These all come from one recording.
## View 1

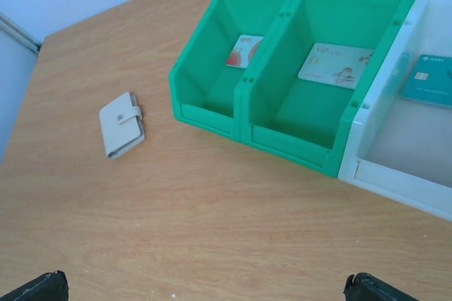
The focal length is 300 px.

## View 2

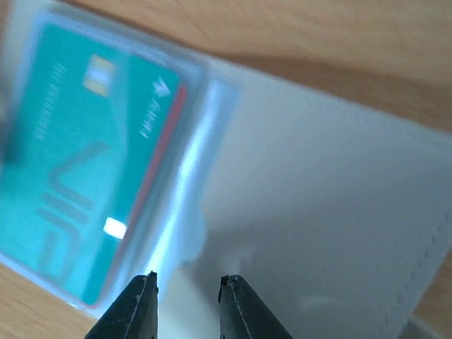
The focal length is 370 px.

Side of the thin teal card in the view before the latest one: right.
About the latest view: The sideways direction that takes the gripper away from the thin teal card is right.
